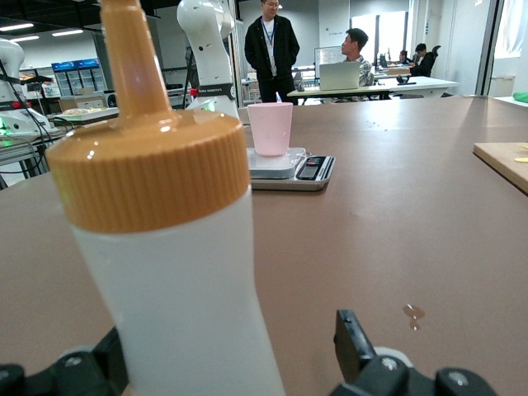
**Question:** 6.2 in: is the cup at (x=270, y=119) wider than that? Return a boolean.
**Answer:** False

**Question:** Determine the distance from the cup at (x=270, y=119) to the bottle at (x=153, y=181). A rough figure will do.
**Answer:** 18 in.

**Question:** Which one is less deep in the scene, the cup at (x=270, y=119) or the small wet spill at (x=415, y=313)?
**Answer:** The small wet spill.

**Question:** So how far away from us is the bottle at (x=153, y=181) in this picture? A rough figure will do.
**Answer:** 3 in.

